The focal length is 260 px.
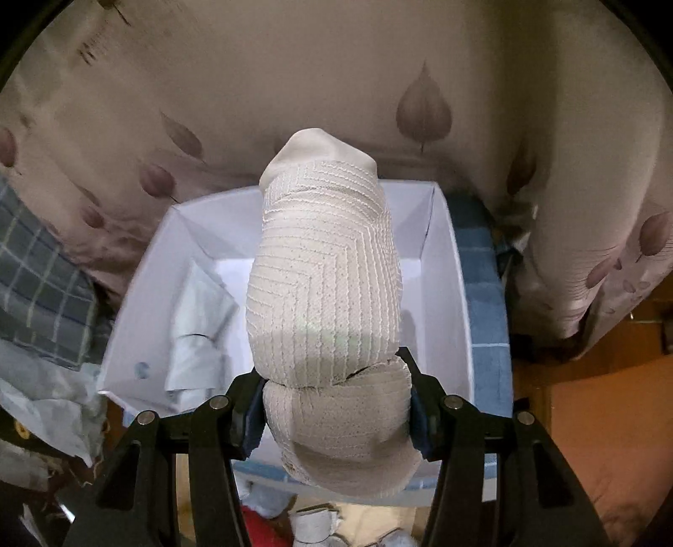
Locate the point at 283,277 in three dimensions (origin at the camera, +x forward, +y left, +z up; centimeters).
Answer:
(8.2, 1.6, 0.1)

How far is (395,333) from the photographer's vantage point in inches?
3.48

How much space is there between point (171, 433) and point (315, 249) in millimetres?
80

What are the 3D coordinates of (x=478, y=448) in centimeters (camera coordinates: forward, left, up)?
(5.4, -4.1, -4.8)

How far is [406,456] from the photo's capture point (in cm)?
8.8

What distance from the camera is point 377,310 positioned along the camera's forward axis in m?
0.085

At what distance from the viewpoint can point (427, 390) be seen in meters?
0.086

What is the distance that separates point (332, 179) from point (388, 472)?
0.122 metres

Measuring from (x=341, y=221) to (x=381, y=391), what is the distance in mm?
59

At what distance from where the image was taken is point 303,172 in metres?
0.092

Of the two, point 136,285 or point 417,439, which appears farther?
point 136,285

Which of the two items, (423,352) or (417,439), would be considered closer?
(417,439)

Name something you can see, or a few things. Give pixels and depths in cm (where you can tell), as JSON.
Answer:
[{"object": "open white box", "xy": [446, 295]}, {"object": "leaf-print curtain", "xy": [337, 84]}, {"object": "pale folded garment", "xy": [198, 320]}, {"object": "rolled beige ribbed underwear", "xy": [324, 295], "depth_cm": 8.0}]

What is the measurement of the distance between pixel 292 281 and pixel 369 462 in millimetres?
76

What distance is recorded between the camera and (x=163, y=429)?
6.4 cm

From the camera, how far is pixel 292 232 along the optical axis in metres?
0.086

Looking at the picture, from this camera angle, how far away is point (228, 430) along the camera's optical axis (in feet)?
0.229

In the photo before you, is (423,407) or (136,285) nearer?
(423,407)
